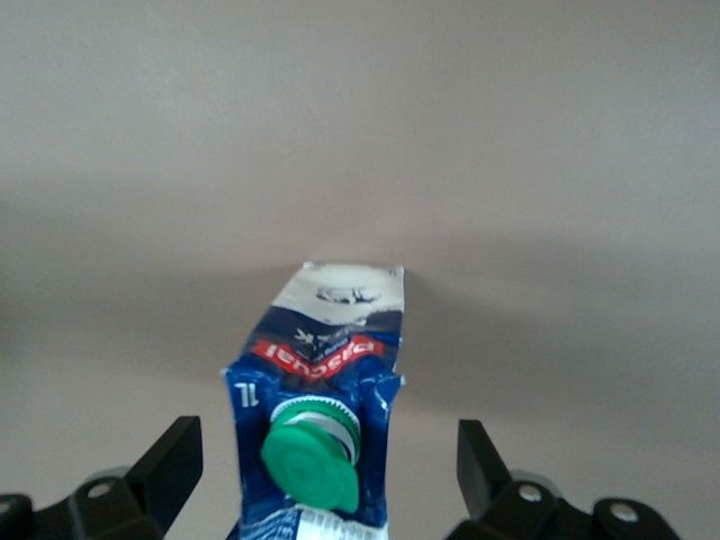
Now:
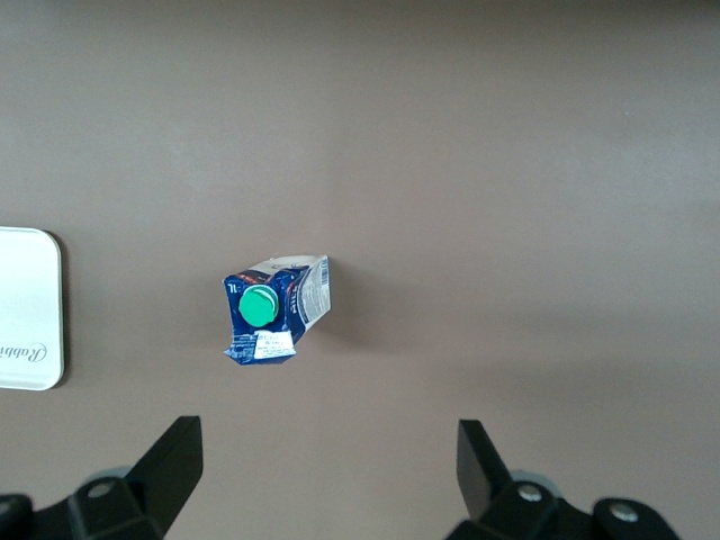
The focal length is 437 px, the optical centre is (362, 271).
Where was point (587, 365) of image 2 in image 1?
out of view
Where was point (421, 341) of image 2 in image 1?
[539, 411]
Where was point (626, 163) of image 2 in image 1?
out of view
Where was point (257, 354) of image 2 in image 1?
out of view
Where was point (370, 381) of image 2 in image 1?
[449, 461]
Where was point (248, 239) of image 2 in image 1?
[270, 225]
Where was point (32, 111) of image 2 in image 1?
out of view
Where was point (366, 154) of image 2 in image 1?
[495, 92]
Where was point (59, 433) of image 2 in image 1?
out of view
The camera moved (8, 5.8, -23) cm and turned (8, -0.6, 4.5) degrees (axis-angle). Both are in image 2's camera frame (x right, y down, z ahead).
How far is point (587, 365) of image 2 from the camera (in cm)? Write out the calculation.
Match in image 1: out of view, so can't triangulate
Depth by eye ~ 54.7 cm
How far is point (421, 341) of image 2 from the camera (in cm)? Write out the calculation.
Match in image 1: (539, 411)
Lens distortion: small
Corrected for the turn = (539, 411) rotated by (-8, 0.6, -4.5) degrees = (568, 467)
Shift in x = 568 - 421 = 147 px
Pixels from centre = 568 - 362 = 206 px
Depth = (focal length * move right - pixels from centre * move ahead) / shift = (437 * 8 - 206 * (-23)) / 147 = (3496 - (-4738)) / 147 = 8234 / 147 = 56.0 cm
